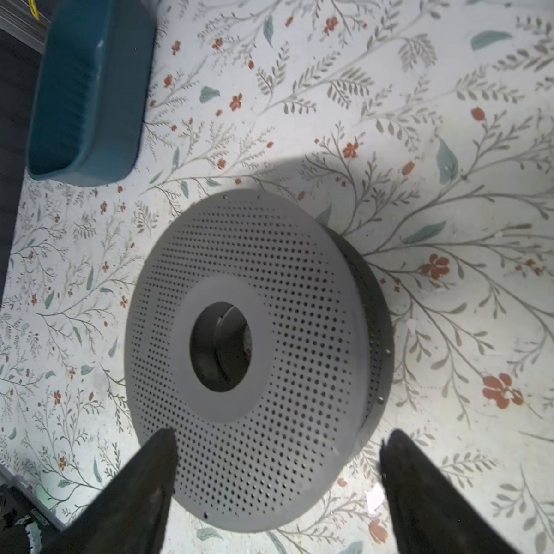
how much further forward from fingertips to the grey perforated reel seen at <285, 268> 10.4 centimeters
